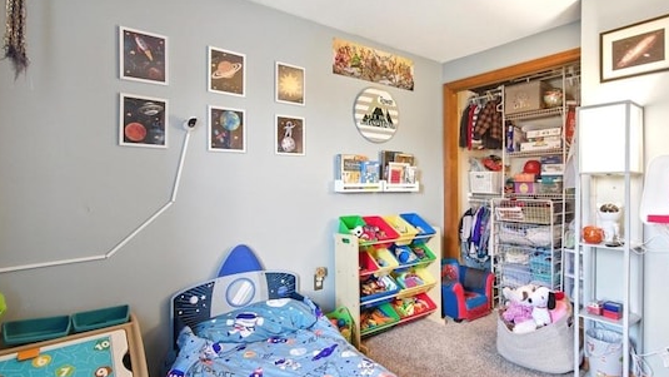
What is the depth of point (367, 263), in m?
2.91
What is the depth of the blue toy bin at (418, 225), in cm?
333.5
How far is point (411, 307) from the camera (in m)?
3.14
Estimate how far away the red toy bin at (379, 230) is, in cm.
299.2
